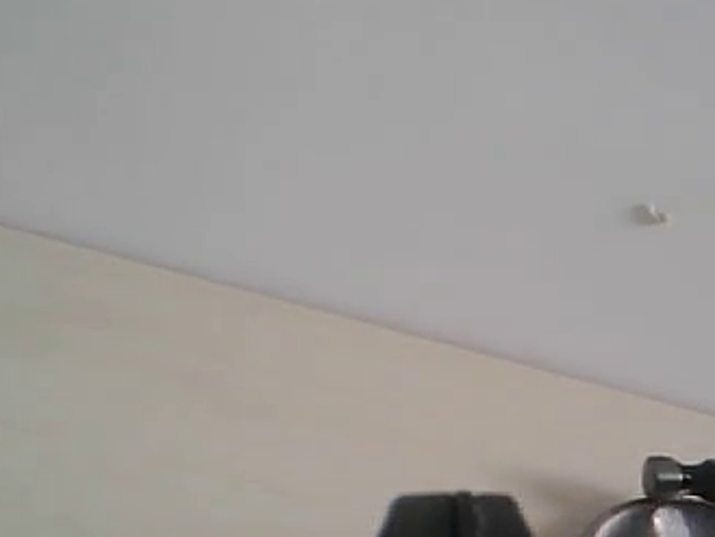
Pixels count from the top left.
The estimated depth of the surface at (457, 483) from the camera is 56.0 cm.
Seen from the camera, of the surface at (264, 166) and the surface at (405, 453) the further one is the surface at (264, 166).
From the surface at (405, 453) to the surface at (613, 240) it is 20.6 cm.
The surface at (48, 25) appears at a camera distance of 64.3 cm.
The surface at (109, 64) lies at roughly 65.0 cm from the camera.
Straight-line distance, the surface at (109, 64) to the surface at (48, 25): 3.9 cm.
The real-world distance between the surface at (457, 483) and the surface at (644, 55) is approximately 27.1 cm.
